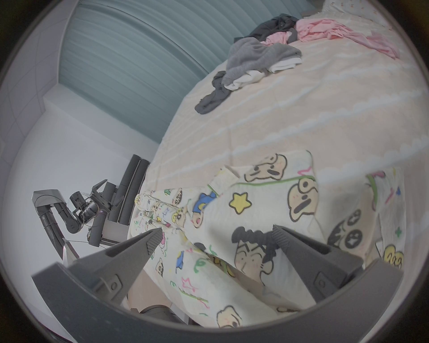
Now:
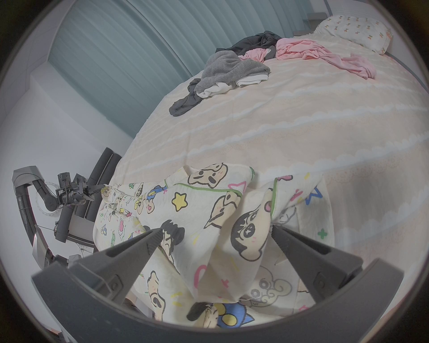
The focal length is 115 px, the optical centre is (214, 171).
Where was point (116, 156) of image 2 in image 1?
[145, 162]
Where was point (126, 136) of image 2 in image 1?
[151, 141]
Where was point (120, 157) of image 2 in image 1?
[148, 162]
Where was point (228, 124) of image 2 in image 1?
[276, 114]
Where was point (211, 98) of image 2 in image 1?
[243, 89]
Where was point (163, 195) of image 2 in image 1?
[219, 206]
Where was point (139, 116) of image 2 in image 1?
[162, 120]
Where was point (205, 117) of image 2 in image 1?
[243, 109]
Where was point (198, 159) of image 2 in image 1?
[250, 158]
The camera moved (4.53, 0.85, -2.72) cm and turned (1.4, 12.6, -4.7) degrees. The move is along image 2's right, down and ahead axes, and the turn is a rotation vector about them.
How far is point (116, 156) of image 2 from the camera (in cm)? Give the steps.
Match in image 1: (145, 162)
Lens distortion: too large to triangulate
Estimated depth ~ 167.5 cm
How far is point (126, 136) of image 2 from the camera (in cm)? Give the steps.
Match in image 1: (151, 141)
Lens distortion: too large to triangulate
Estimated depth ~ 187.2 cm
